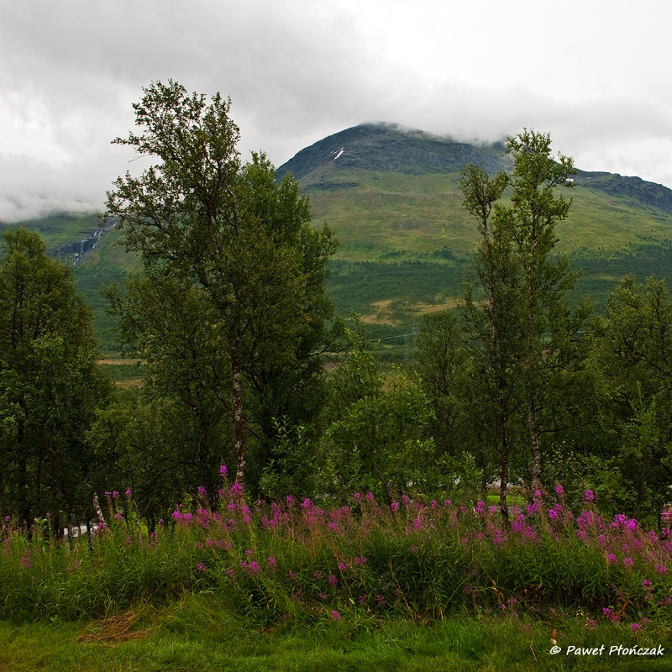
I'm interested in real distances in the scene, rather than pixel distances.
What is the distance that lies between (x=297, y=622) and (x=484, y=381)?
418 inches

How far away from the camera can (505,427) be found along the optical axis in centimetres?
1458

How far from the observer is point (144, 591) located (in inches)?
254

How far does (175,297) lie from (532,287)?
15.0 metres

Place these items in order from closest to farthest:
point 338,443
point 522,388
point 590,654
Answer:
point 590,654 → point 338,443 → point 522,388

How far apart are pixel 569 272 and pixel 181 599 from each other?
2017 centimetres

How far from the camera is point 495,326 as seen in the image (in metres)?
13.9

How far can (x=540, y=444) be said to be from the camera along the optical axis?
21.9 metres

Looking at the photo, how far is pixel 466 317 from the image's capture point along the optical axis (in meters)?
14.3

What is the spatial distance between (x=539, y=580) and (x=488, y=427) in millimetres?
15240

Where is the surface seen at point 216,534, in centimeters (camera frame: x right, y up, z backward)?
(-192, -319, -708)

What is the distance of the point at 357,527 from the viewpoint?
685cm

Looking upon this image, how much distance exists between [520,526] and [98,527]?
7195mm

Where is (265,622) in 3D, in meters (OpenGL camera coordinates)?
(-0.92, -3.73, -5.74)

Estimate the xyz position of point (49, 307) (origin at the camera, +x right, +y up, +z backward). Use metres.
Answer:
(-13.65, 1.34, -20.98)

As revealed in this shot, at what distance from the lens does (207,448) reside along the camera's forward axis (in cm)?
2141

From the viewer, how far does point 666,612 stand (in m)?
5.06

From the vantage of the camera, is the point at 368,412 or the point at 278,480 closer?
the point at 368,412

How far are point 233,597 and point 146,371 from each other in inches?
443

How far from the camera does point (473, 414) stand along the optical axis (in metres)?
16.7

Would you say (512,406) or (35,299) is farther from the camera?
(35,299)

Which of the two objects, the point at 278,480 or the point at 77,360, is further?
the point at 77,360

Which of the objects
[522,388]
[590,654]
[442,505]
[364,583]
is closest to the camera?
[590,654]
